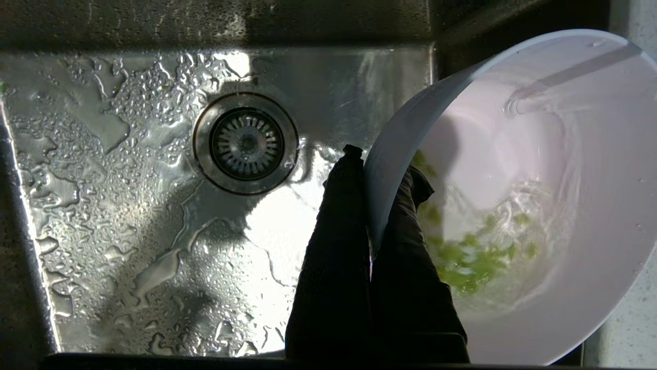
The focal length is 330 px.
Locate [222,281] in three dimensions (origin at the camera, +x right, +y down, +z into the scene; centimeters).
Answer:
(-13.1, 10.9, 39.8)

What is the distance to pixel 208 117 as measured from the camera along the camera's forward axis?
0.36 meters

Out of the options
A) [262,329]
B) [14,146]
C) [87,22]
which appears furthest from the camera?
[262,329]

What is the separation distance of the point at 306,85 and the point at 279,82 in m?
0.03

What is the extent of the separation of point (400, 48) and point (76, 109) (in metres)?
0.35

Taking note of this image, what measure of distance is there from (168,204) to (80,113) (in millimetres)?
123

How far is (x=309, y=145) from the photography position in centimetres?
39.1

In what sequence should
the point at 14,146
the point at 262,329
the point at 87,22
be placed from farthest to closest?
the point at 262,329 > the point at 14,146 > the point at 87,22

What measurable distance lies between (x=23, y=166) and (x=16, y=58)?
0.10 meters

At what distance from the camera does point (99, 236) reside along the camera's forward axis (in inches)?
14.10

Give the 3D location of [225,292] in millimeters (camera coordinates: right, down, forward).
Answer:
(-128, 123, 401)

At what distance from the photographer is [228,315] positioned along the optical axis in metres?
0.41

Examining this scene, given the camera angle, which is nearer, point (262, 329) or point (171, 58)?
point (171, 58)

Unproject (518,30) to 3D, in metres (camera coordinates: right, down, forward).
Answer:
(0.152, -0.131, 0.270)

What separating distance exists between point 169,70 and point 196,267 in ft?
0.72

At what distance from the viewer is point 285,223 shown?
40.2 cm

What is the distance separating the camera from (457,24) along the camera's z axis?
33.2 centimetres

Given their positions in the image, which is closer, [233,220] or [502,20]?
[502,20]

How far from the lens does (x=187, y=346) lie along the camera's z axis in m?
0.40

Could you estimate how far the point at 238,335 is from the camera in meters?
0.41

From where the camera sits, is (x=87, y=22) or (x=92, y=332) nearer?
(x=87, y=22)

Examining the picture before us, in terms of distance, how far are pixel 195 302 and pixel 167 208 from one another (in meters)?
0.12

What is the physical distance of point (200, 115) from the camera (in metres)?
0.36
